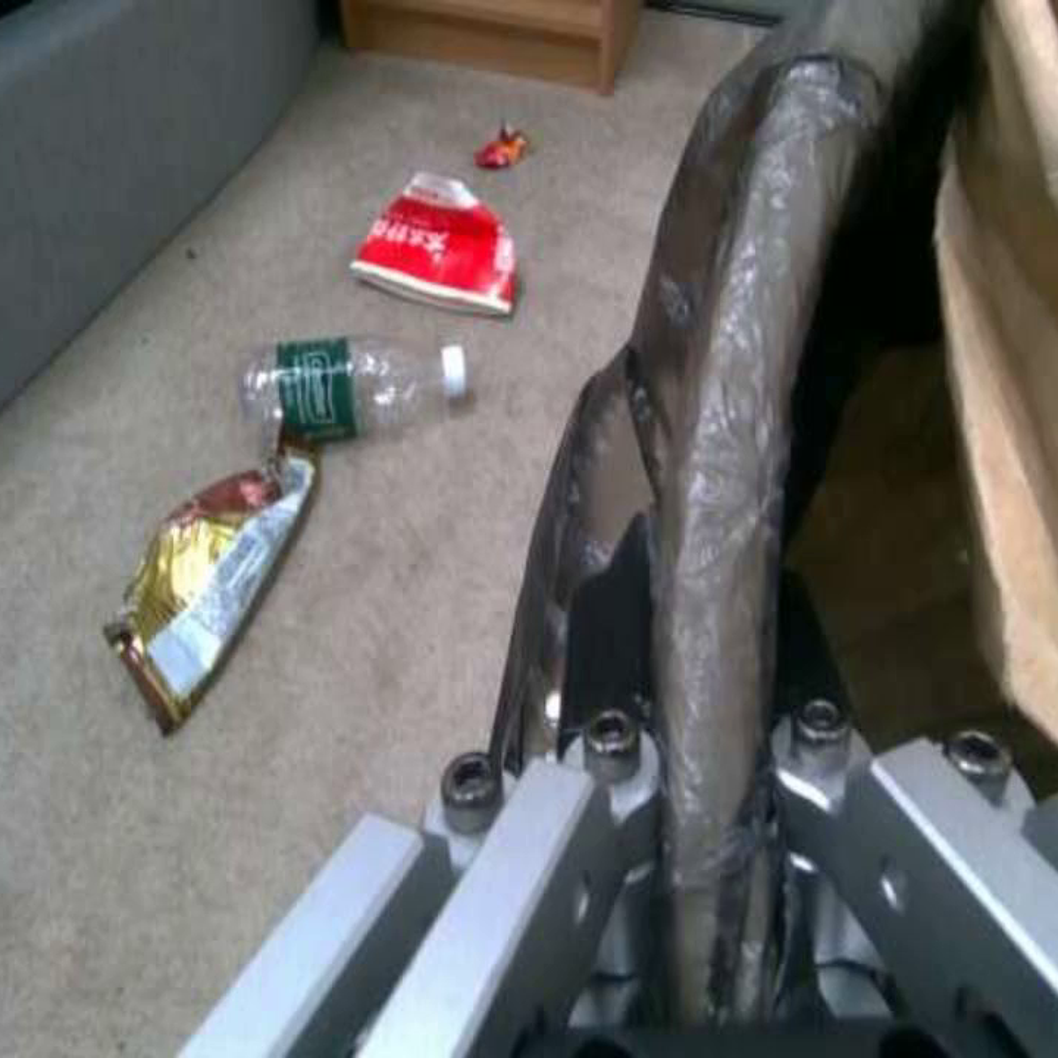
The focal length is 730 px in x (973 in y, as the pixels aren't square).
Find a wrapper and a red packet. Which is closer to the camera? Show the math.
Wrapper: at (210, 560), depth ≈ 49.2 cm
Red packet: at (440, 247), depth ≈ 74.2 cm
Compare the depths: 49.2 < 74.2
Answer: wrapper
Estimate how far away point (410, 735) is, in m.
0.469
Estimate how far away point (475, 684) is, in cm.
49.4
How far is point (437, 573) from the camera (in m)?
0.542
